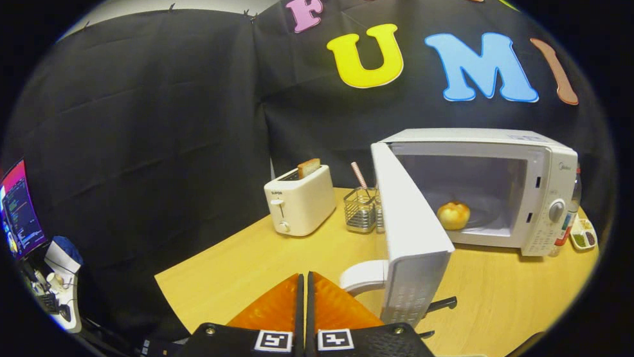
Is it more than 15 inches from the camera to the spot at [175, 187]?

Yes

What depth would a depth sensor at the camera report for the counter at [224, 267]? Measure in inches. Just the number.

17.4

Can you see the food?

Yes

